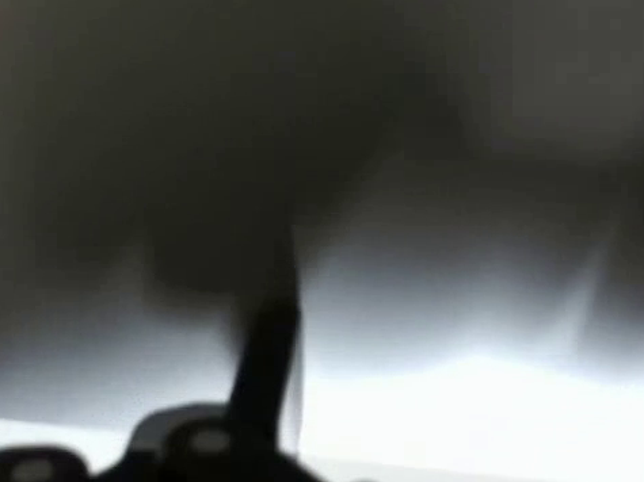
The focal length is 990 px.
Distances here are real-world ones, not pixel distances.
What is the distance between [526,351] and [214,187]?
0.056 meters

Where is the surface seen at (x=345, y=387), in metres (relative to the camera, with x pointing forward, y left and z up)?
(0.160, -0.004, -0.024)

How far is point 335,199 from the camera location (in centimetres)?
15.4

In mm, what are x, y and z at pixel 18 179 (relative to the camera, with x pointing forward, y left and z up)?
(154, 46, 9)

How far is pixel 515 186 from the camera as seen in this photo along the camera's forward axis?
153mm

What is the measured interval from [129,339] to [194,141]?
0.033 m

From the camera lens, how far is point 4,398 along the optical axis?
0.161 m

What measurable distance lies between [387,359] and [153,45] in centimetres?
6.0

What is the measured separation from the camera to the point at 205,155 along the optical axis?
0.153 meters

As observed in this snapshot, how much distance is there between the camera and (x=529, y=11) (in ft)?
0.485

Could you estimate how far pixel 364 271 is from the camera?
0.156 m

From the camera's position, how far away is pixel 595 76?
0.490ft

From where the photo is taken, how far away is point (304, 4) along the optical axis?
14.8 centimetres

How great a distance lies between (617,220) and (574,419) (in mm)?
34

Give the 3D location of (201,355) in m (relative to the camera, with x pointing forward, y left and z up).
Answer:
(0.159, 0.019, -0.018)

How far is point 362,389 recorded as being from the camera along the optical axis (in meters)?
0.160

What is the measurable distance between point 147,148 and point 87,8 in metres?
0.022
